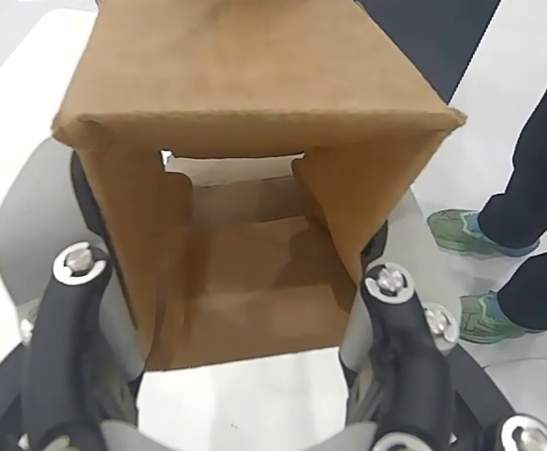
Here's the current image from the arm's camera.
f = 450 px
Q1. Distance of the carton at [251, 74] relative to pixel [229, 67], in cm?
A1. 0.5 cm

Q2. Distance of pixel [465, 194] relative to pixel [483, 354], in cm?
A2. 45.0 cm

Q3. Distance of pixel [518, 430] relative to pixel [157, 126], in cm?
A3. 8.1 cm

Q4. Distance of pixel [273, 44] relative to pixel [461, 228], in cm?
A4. 119.2 cm

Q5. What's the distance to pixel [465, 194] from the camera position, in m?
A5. 1.322 m

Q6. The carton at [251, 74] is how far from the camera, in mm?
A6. 87 mm

